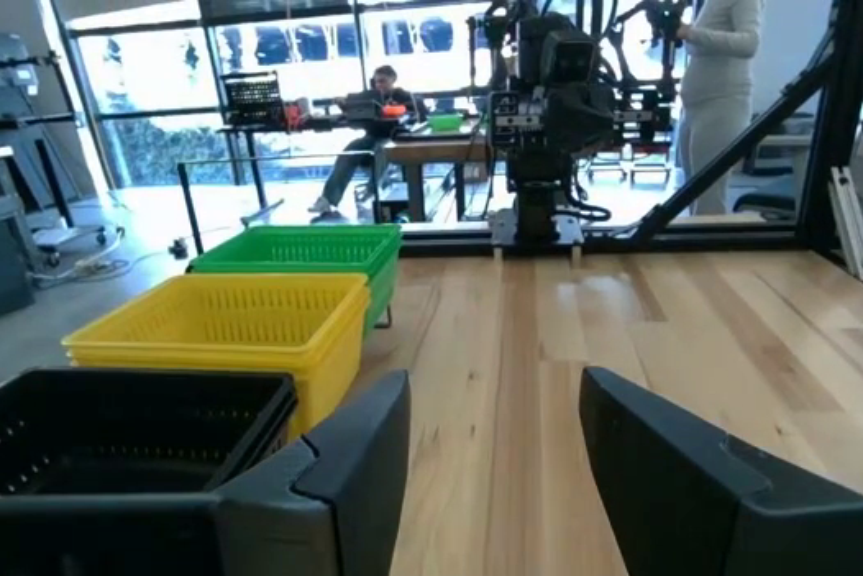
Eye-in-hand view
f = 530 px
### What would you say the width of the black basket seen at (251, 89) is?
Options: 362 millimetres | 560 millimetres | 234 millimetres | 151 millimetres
362 millimetres

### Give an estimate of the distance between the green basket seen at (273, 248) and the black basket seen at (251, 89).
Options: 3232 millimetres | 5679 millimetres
3232 millimetres

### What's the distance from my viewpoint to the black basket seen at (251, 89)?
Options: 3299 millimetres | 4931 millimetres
3299 millimetres

